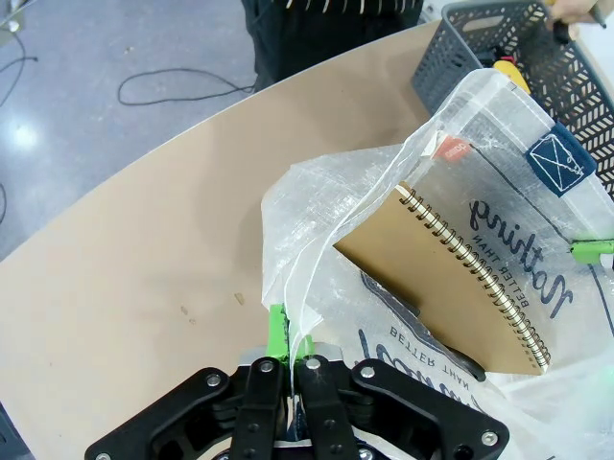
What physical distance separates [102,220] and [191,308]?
0.467 feet

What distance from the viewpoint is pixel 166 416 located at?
0.263 ft

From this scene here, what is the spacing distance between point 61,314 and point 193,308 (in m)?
0.165

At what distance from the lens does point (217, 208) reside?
0.360 metres

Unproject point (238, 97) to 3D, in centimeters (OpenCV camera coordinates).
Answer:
(-27.7, -56.0, 132.3)

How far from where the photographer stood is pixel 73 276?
330 mm

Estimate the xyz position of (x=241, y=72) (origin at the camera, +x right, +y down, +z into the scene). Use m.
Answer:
(-0.276, -0.688, 1.345)

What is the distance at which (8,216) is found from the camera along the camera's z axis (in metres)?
1.161

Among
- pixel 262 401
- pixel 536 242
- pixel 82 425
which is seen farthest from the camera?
pixel 82 425

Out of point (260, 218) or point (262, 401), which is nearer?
point (262, 401)

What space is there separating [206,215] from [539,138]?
0.310 meters

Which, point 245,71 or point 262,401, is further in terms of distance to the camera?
point 245,71

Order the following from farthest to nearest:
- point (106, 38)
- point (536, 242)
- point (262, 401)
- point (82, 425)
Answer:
point (106, 38) > point (82, 425) > point (536, 242) > point (262, 401)

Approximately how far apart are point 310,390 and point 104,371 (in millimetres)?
338

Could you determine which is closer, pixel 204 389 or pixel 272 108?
pixel 204 389

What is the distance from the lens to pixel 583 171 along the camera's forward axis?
0.158m

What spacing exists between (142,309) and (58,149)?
1.352m

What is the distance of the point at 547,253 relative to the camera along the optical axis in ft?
0.734

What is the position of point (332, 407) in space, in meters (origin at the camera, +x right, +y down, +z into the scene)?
(0.007, 0.045, 0.083)

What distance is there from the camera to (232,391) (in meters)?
0.098

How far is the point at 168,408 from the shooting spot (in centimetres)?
8.3

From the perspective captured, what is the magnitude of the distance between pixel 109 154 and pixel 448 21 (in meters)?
1.351

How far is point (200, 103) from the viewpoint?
1.304m
